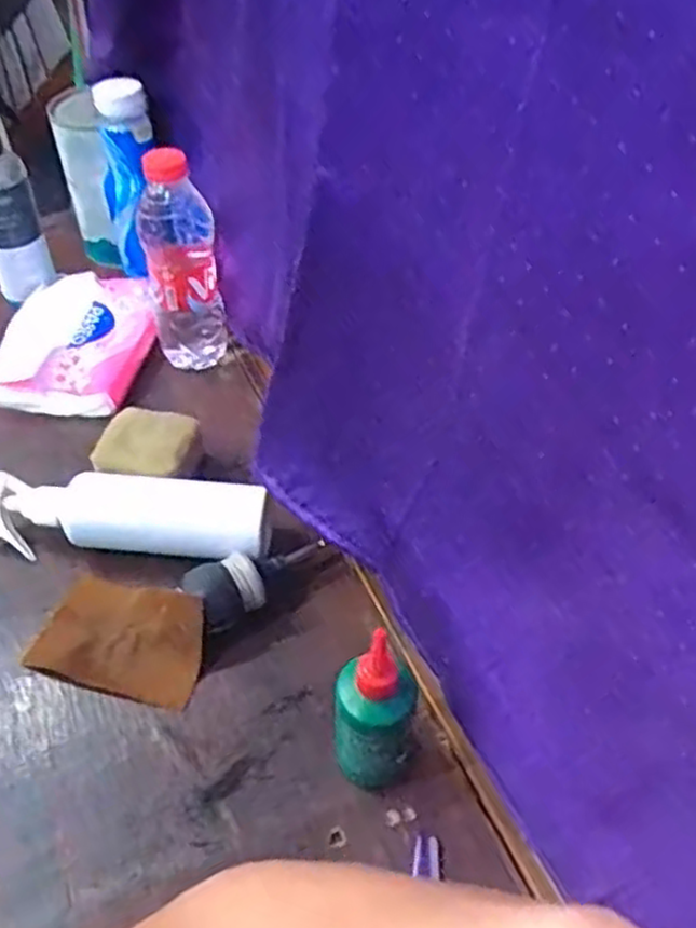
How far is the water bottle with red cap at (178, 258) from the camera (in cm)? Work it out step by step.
Edges: (165, 147), (195, 371)
Actual size ~ 17.7 cm
Size in the image = sqrt((195 - 165)**2 + (371 - 147)**2) = 226 px
Focal length ~ 830 px
Distance = focal length * actual size / size in the image = 830 * 17.7 / 226 = 65.0 cm
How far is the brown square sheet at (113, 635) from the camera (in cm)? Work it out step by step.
Edges: (39, 631), (200, 673)
Actual size ~ 10.2 cm
Size in the image = sqrt((200 - 39)**2 + (673 - 631)**2) = 166 px
Distance = focal length * actual size / size in the image = 830 * 10.2 / 166 = 51.0 cm
